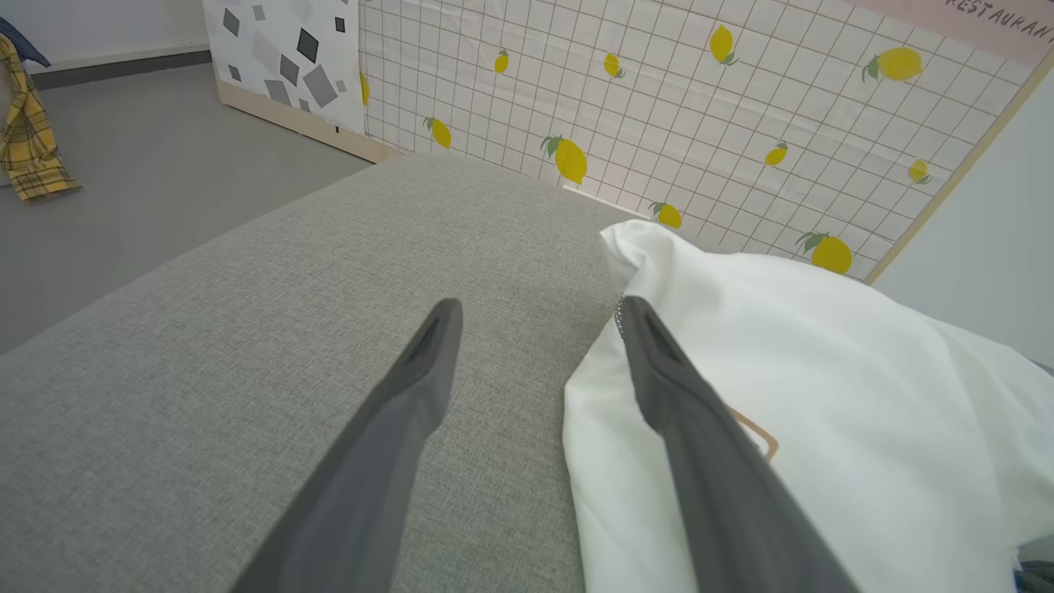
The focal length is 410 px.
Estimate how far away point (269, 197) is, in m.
0.935
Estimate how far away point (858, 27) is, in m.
0.617
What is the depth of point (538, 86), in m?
0.853
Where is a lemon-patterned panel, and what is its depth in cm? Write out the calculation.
Location: (659, 100)
Edge pixels: (362, 32), (956, 164)
Size in pixels = √((956 - 362)² + (164 - 32)²) = 608 px
Physical size ≈ 119.8 cm
Distance = focal length · physical size / size in pixels = 410 · 119.8 / 608 = 80.8 cm
